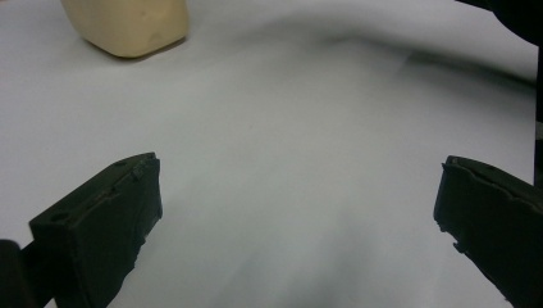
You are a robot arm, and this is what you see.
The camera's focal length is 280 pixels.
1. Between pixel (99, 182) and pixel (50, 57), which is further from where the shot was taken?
It would be pixel (50, 57).
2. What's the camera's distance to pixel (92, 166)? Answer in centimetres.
About 16.6 centimetres from the camera.
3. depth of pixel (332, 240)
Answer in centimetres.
Estimated at 15.1 centimetres.
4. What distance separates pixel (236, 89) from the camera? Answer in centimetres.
It's roughly 23.3 centimetres from the lens.
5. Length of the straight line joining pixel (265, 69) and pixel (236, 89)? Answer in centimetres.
It comes to 4.2 centimetres.
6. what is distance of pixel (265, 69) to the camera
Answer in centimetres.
Close to 25.7 centimetres.
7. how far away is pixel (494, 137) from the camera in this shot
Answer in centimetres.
22.6 centimetres or so.
